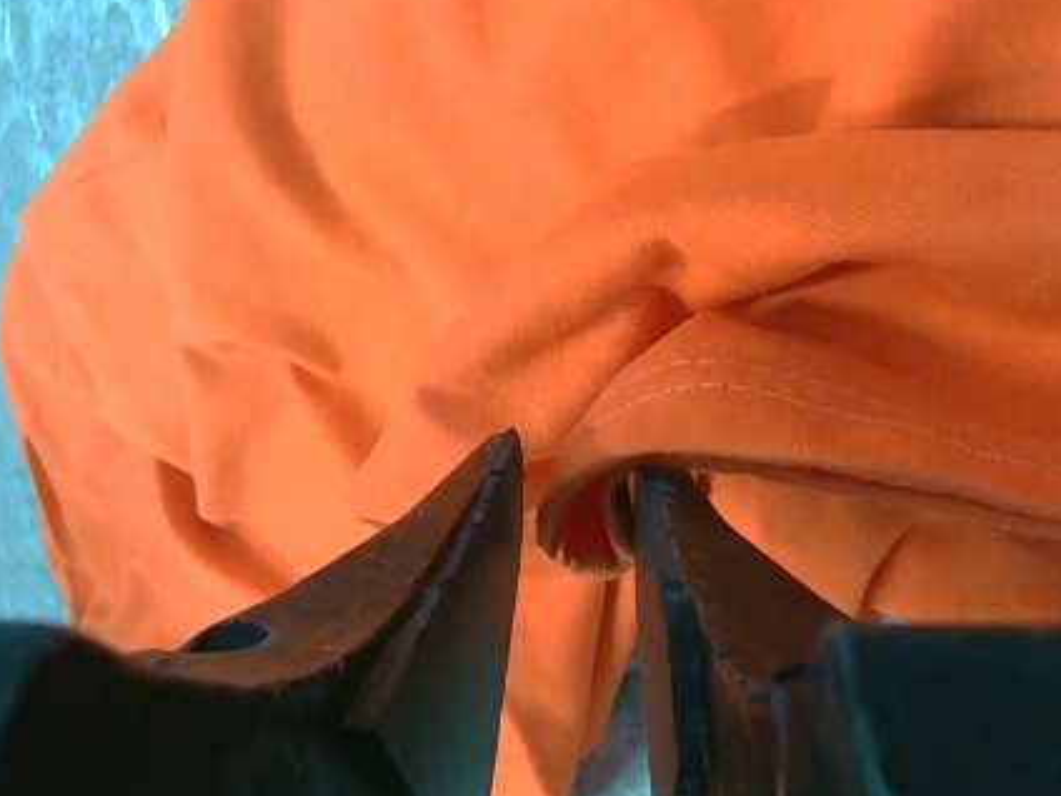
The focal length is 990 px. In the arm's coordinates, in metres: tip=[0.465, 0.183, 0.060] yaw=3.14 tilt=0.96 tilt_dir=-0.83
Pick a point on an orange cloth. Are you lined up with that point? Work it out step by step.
Orange cloth: pixel (872, 131)
Going straight down, the gripper lands at: (575, 460)
Offset right in the picture ≈ 0.031 m
Offset up in the picture ≈ 0.049 m
Picture right, in the arm's axes = (cos(yaw), sin(yaw)) = (cos(3.14), sin(3.14)) = (-1.000, 0.002)
Picture up, in the arm's axes = (-sin(yaw), cos(yaw)) = (-0.002, -1.000)
Move = offset right × picture right + offset up × picture up = 0.031 × (-1.000, 0.002) + 0.049 × (-0.002, -1.000) = (-0.031, -0.049) m
Goal = tip + move = (0.465, 0.183) + (-0.031, -0.049) = (0.434, 0.134) m
Length of the move = √((-0.031)² + (-0.049)²) = 0.058 m
Lined up (within 0.02 m)? 0.058 ≥ 0.02, so no
